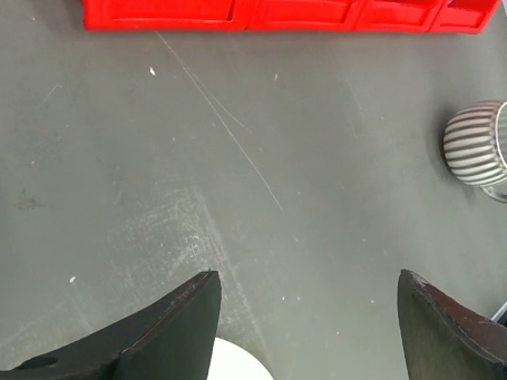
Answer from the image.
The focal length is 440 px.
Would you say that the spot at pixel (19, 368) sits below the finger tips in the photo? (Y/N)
Y.
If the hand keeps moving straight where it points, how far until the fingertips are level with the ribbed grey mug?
30.4 centimeters from the fingertips.
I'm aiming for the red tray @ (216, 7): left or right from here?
Easy: left.
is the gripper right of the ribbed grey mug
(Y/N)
N
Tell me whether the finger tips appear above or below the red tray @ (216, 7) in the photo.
In the photo, the finger tips are below the red tray @ (216, 7).
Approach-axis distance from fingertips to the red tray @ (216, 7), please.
24.2 centimeters ahead.
